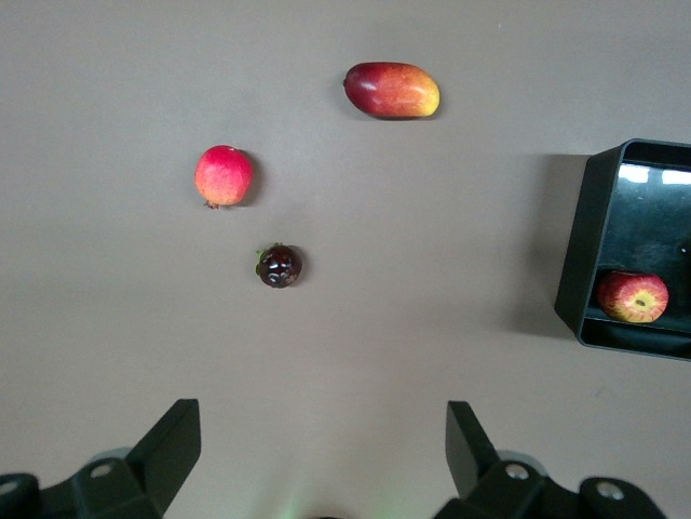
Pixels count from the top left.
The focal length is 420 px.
<question>Could you estimate how far the surface at 423,319 is from the camera? I need it in centimetres. Answer in JSON.</question>
<answer>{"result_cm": 61.4}</answer>
<question>What's farther from the viewpoint: the surface at 631,196 or the surface at 65,501? Answer in JSON.</question>
<answer>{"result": "surface at 631,196"}</answer>
<question>What's the z-distance of the surface at 170,314 from the camera? I need it in centimetres. Answer in JSON.</question>
<answer>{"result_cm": 65.2}</answer>
